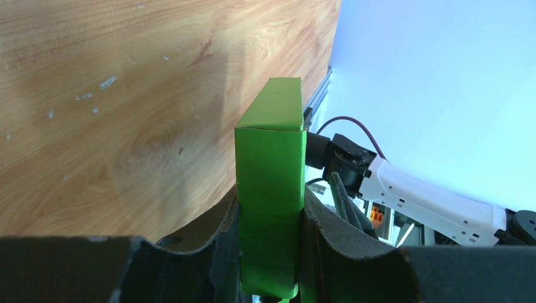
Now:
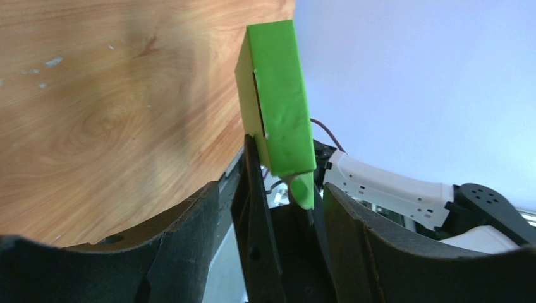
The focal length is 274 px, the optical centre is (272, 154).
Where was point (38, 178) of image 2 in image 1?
[86, 208]
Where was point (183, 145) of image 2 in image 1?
[225, 152]
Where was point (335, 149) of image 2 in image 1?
[376, 155]
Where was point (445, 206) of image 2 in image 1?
[495, 234]
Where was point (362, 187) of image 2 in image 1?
[401, 200]
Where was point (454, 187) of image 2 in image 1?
[507, 212]
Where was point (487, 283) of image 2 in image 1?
on the gripper
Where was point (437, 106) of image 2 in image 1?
[488, 112]
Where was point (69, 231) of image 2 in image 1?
hidden
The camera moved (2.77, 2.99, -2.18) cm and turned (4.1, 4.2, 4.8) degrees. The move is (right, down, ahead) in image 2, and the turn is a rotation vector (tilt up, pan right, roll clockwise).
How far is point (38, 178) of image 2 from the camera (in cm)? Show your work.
In image 1: (86, 208)
Lens distortion: small
Corrected for the turn = (86, 208) rotated by (-4.1, -4.2, -4.8) degrees = (58, 250)
Shift in y = 250 − 178 = 72 px
Pixels from centre = 250 − 154 = 96 px
Depth = (focal length × move down − pixels from centre × move ahead) / shift = (274 × 2.99 − 96 × (-2.18)) / 72 = (819.26 − (-209.28)) / 72 = 1028.54 / 72 = 14.3 cm
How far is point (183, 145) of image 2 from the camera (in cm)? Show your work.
In image 1: (225, 152)
Lens distortion: small
Corrected for the turn = (225, 152) rotated by (-4.1, -4.2, -4.8) degrees = (205, 177)
Shift in y = 177 − 145 = 32 px
Pixels from centre = 177 − 154 = 23 px
Depth = (focal length × move down − pixels from centre × move ahead) / shift = (274 × 2.99 − 23 × (-2.18)) / 32 = (819.26 − (-50.14)) / 32 = 869.4 / 32 = 27.2 cm
